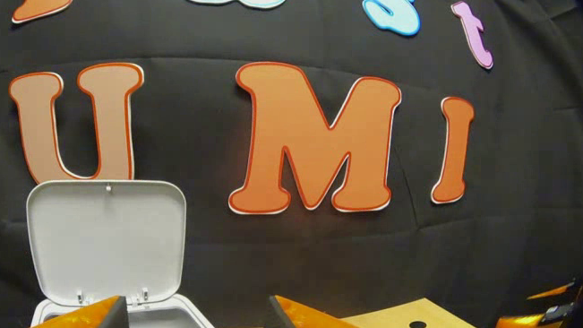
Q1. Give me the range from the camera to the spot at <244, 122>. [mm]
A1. ~534 mm.

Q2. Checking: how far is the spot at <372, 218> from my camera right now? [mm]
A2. ~659 mm.

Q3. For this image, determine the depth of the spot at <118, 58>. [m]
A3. ~0.451 m.

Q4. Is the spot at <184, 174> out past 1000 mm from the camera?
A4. No.

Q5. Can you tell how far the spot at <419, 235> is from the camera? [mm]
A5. ~723 mm.

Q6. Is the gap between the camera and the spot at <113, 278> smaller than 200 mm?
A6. No.

